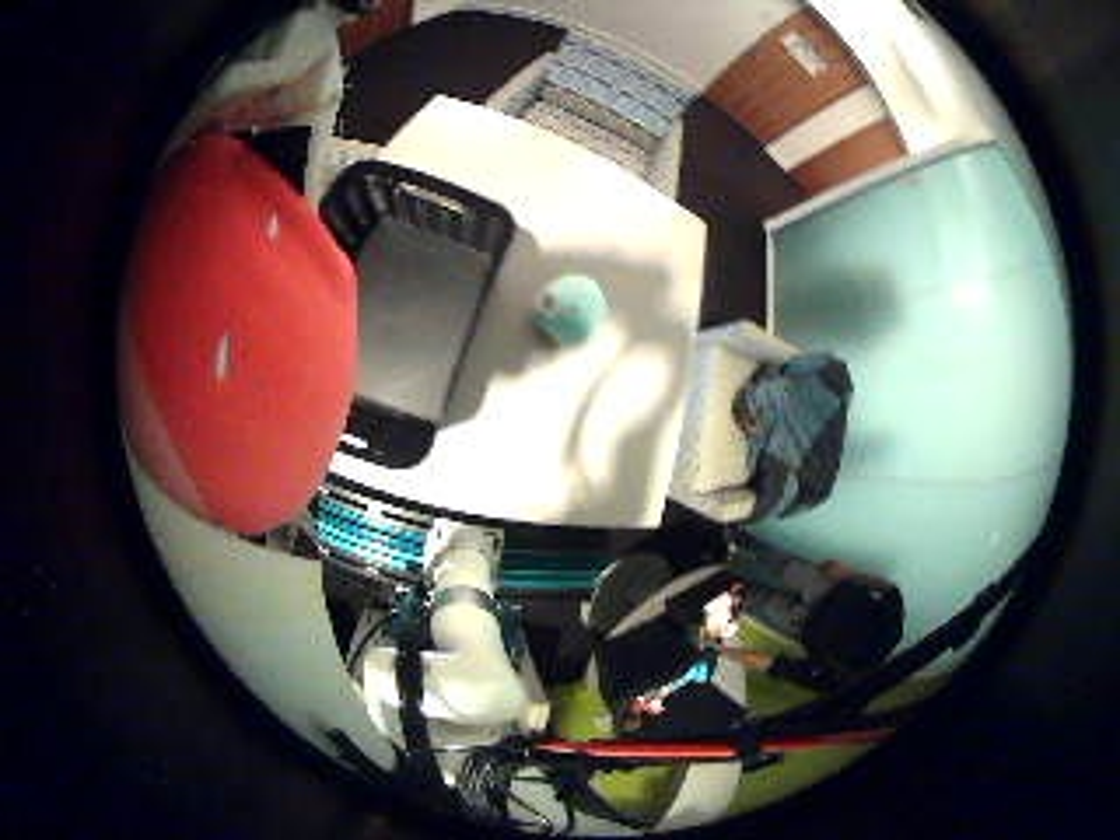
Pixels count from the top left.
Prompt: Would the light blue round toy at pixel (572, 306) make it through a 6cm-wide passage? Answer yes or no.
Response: No.

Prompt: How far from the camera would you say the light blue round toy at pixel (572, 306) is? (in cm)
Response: 38.7

